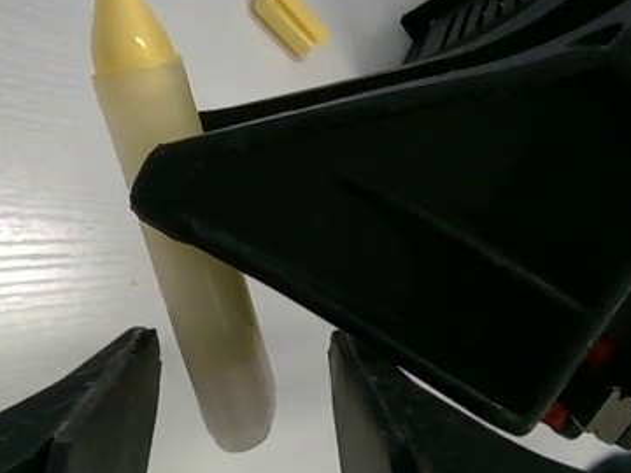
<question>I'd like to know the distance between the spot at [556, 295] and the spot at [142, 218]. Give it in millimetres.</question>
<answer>71 mm</answer>
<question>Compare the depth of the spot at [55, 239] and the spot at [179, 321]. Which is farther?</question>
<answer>The spot at [55, 239]</answer>
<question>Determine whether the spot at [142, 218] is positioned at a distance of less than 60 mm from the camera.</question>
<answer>No</answer>
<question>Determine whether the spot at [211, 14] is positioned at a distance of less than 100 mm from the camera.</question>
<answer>No</answer>
